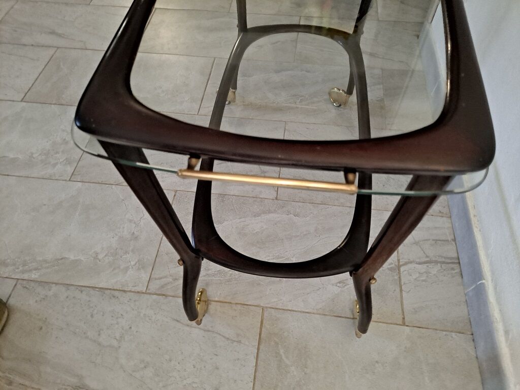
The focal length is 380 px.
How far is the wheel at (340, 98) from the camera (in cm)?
126.3
